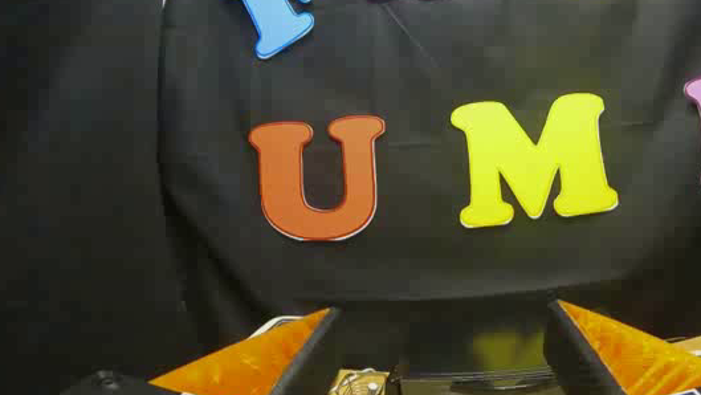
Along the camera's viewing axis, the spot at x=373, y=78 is 87.5 cm out.
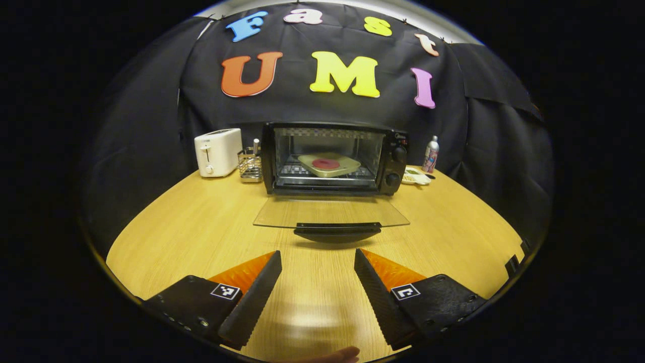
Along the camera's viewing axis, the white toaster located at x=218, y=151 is 40.5 cm out.
